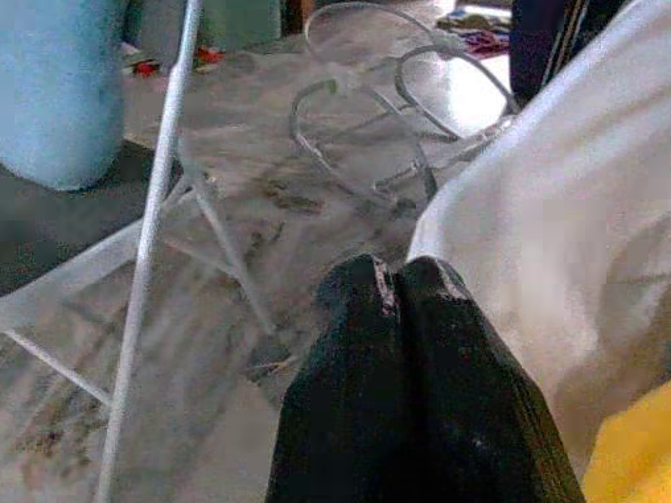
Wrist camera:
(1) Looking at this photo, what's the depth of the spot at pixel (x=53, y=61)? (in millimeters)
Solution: ~634 millimetres
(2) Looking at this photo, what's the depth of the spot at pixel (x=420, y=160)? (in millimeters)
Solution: ~1184 millimetres
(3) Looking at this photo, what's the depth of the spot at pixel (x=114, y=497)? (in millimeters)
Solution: ~822 millimetres
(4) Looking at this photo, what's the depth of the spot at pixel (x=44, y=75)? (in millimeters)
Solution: ~645 millimetres
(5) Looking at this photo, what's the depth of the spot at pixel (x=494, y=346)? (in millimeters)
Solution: ~70 millimetres
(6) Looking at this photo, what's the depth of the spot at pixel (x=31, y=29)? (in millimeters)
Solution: ~636 millimetres
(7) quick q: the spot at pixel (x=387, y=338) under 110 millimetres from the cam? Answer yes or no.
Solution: Yes
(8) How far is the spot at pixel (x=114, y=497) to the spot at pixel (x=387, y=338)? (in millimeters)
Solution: ~906 millimetres
